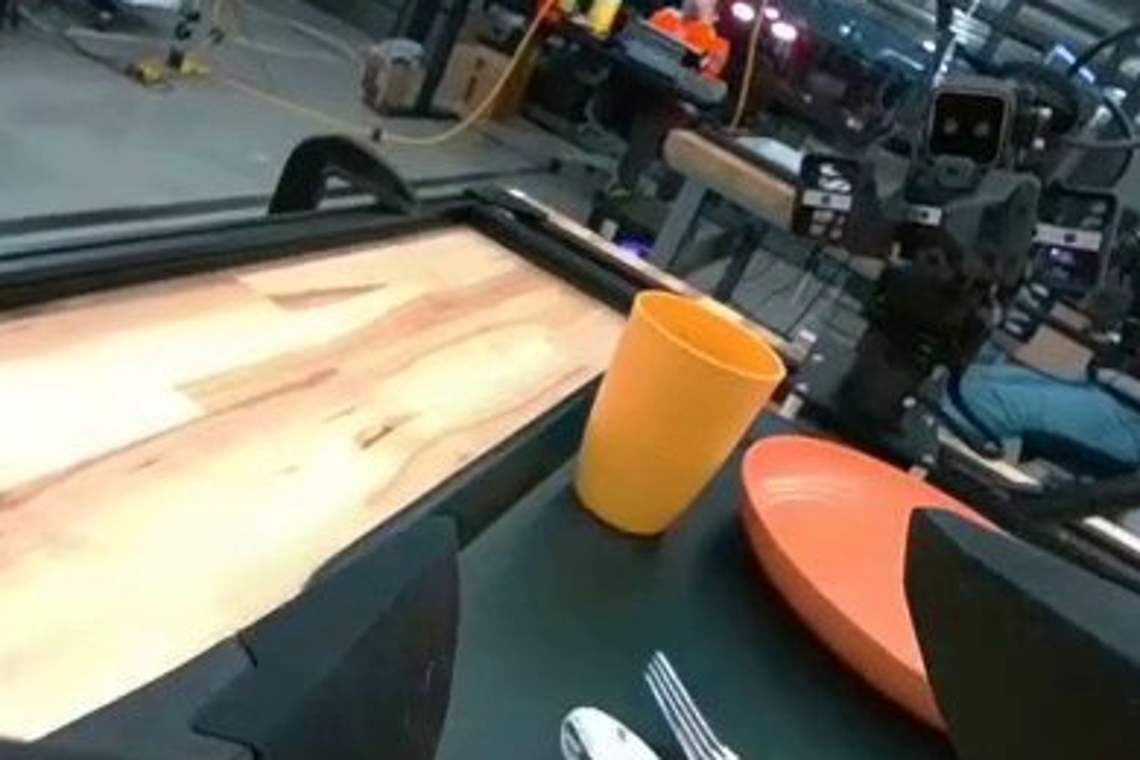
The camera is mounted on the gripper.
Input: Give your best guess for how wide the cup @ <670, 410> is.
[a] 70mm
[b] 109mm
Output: [a]
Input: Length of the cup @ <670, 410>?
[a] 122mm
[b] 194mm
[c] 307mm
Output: [a]
